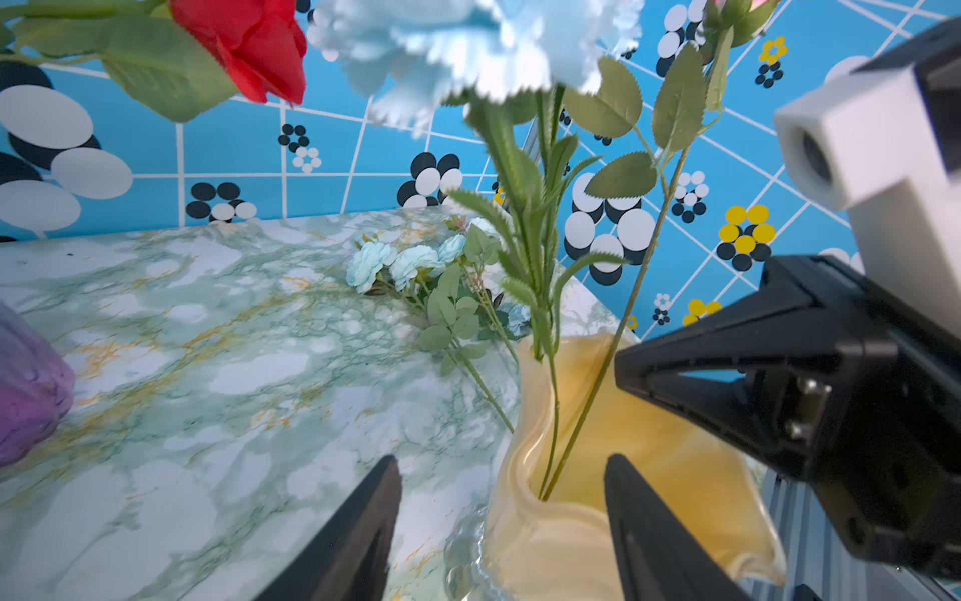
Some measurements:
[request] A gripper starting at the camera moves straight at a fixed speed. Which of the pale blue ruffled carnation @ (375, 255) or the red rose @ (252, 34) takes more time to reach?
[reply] The pale blue ruffled carnation
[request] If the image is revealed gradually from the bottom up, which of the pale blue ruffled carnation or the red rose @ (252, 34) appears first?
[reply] The pale blue ruffled carnation
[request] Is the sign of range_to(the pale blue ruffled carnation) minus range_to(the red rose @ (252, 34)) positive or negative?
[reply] Positive
